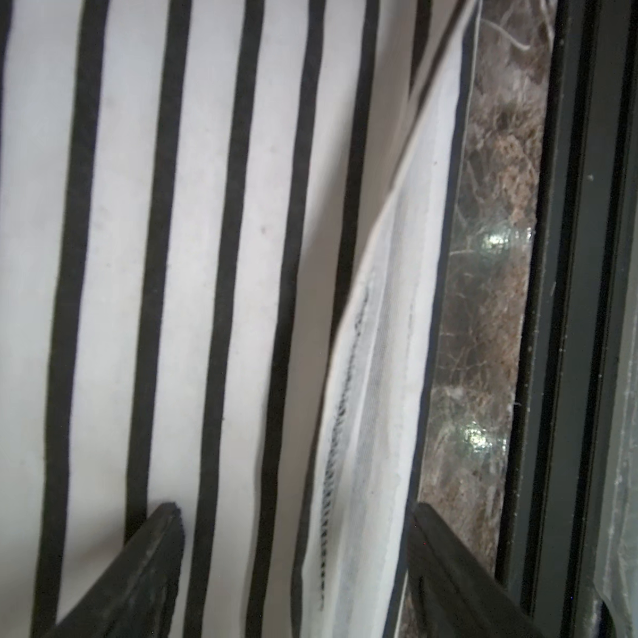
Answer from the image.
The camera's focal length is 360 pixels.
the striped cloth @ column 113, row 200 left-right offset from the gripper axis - 5 cm left
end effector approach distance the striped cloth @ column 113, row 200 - 3 cm
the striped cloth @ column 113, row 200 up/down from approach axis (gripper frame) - 7 cm up
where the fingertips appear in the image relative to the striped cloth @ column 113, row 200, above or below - below
